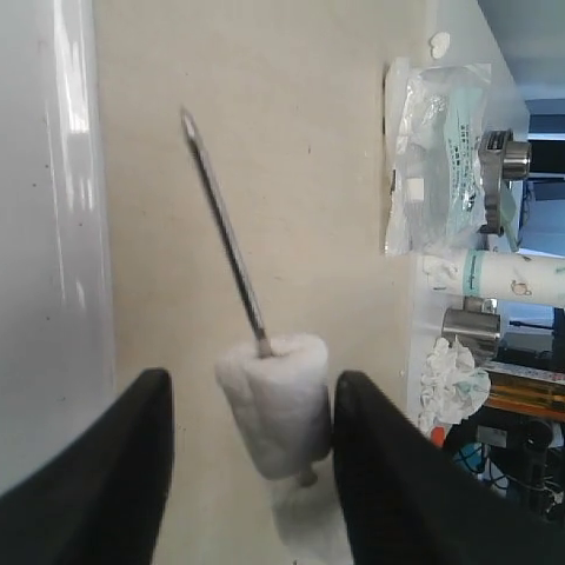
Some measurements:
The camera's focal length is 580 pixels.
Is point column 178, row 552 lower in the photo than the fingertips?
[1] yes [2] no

1

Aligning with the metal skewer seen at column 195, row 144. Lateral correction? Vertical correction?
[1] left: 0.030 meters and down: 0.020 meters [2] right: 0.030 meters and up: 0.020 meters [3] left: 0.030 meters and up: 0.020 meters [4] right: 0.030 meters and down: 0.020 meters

3

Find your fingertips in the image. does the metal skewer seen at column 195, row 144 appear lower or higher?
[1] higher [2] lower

1

